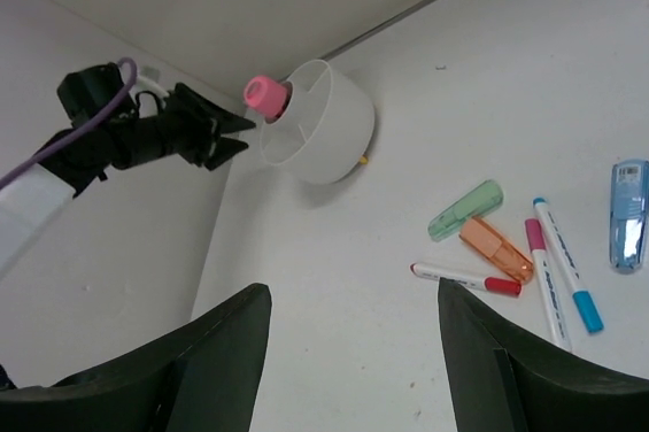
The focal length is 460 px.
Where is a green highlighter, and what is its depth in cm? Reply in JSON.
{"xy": [480, 200], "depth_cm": 43.9}
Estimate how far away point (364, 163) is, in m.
0.600
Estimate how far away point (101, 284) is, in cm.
76.6
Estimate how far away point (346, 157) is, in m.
0.573
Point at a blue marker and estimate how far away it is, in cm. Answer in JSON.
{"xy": [580, 294], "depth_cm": 34.5}
